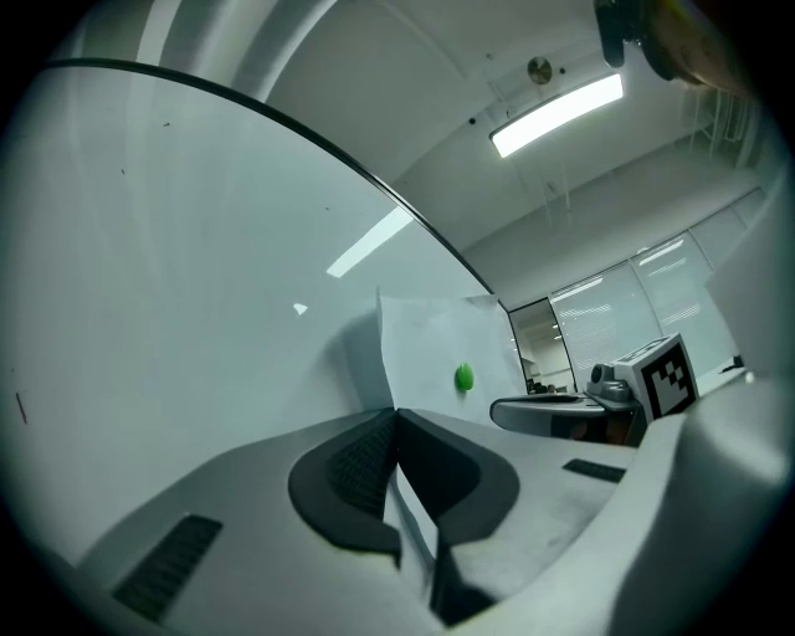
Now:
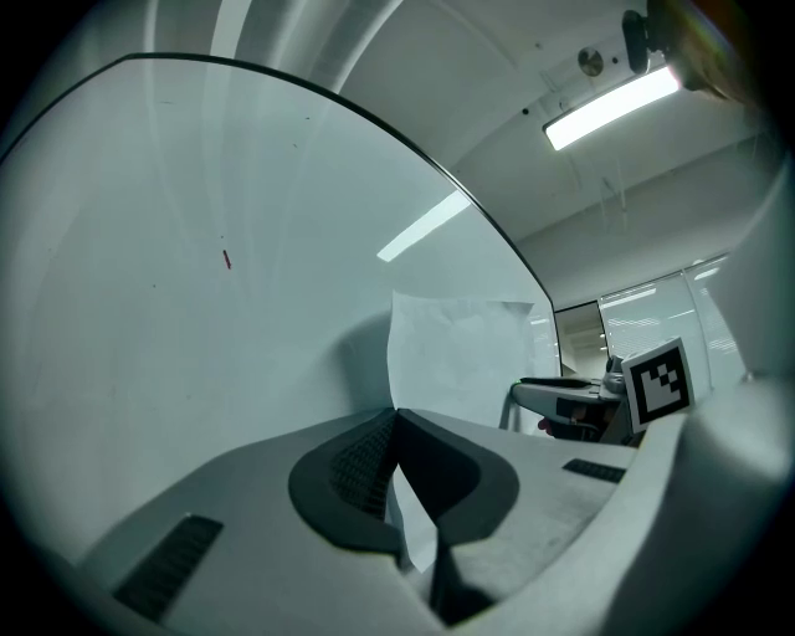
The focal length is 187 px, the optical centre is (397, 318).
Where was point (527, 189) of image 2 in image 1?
[473, 197]
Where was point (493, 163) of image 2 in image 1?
[440, 172]
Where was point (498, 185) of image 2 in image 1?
[446, 194]
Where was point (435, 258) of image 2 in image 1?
[345, 314]
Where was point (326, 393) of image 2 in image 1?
moved
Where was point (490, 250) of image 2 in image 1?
[436, 273]
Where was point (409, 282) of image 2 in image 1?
[289, 378]
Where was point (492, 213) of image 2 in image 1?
[437, 225]
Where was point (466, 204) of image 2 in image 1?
[409, 219]
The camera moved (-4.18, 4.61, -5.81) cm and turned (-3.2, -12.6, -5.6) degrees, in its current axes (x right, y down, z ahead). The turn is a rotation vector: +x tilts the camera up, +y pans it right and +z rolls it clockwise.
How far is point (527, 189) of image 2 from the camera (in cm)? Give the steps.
Same point in image 1: (473, 197)
Lens distortion: too large to triangulate
Depth: about 162.1 cm
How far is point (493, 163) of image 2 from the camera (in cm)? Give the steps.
Same point in image 1: (440, 172)
Lens distortion: too large to triangulate
Depth: about 144.8 cm
